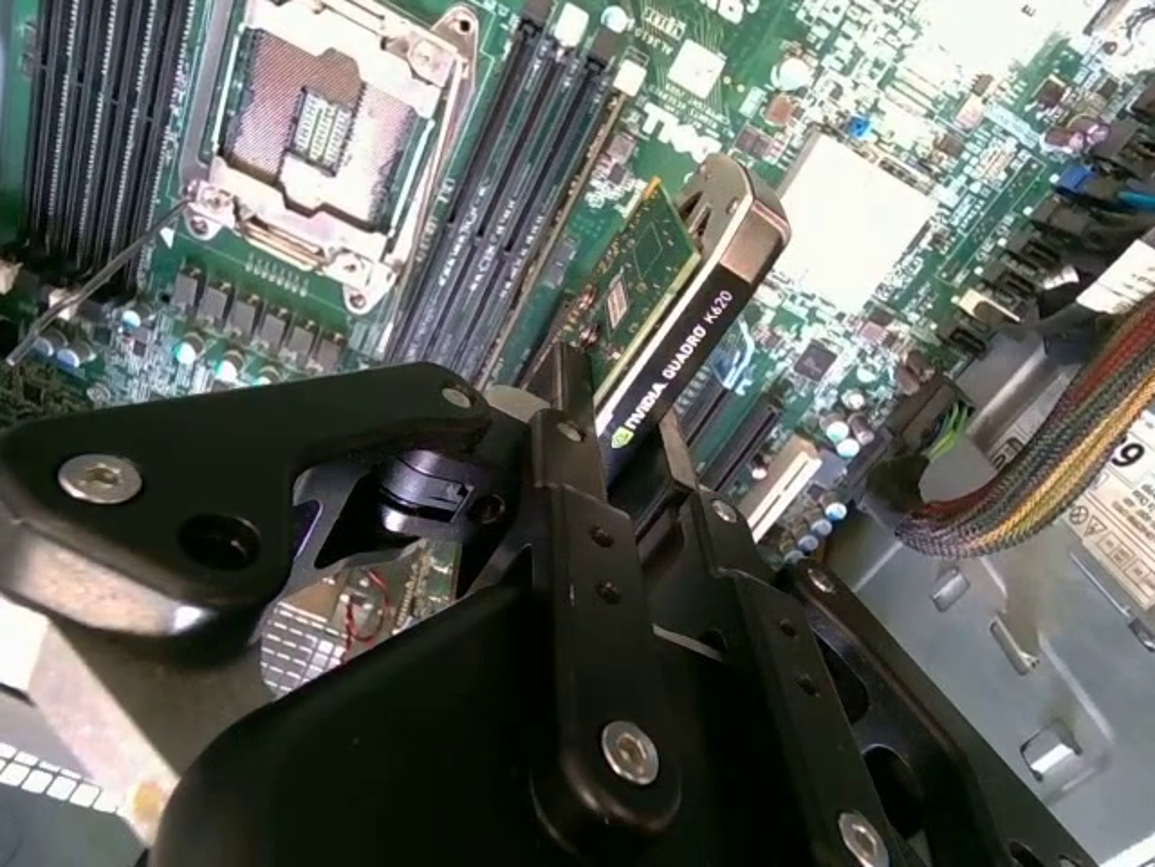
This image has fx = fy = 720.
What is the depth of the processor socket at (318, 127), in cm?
21.1
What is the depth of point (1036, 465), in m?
0.18
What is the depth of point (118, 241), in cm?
23.8
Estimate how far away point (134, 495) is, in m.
0.07
